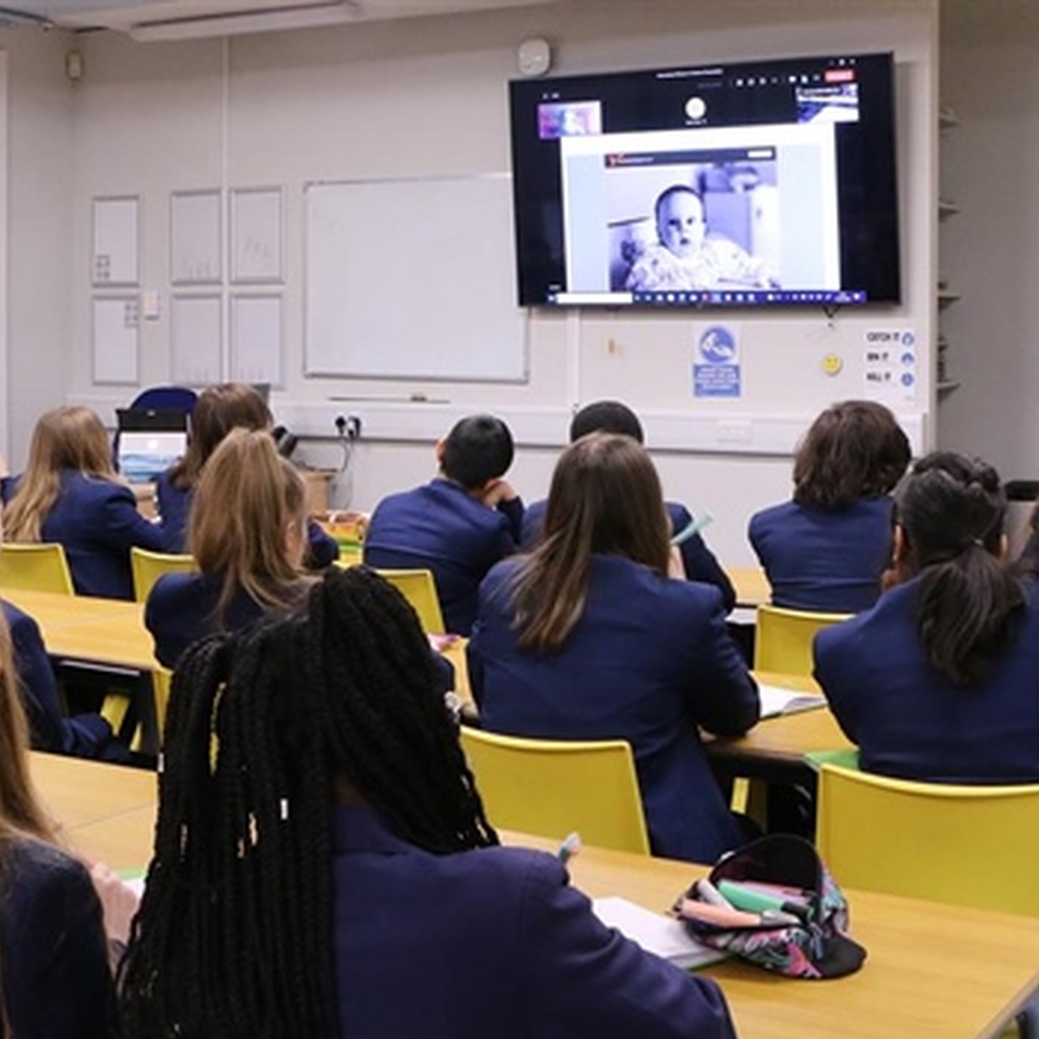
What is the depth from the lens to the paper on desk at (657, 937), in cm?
215.0
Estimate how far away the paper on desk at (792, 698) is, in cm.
367.2
